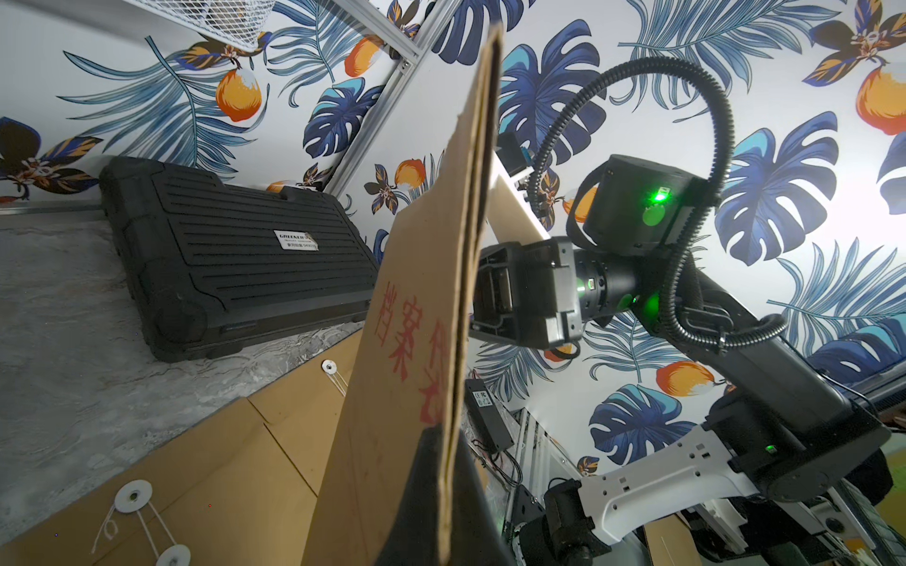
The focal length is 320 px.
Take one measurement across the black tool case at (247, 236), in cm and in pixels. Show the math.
Real span ≈ 36.5 cm
Edges: (125, 268), (344, 211)
Span in pixels = sqrt((344 - 125)^2 + (268 - 211)^2) = 226 px
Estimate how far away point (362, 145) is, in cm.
81.8
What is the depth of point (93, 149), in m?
0.409
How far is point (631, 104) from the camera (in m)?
0.607
